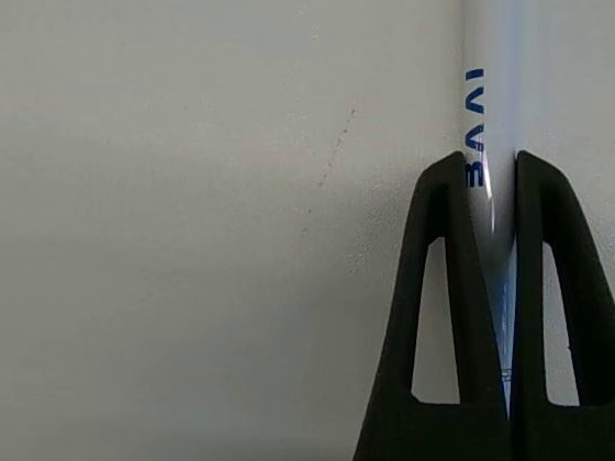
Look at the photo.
Q1. From where this photo was taken, how far away is the point at column 217, row 22? Round it.
A1. approx. 7 in

Q2. Give the depth of the point at column 305, row 103 relative to the camera. Round it.
A2. approx. 7 in

Q3. Quick check: how far is the point at column 17, row 122 from the point at column 305, row 103? Round it.
A3. approx. 3 in

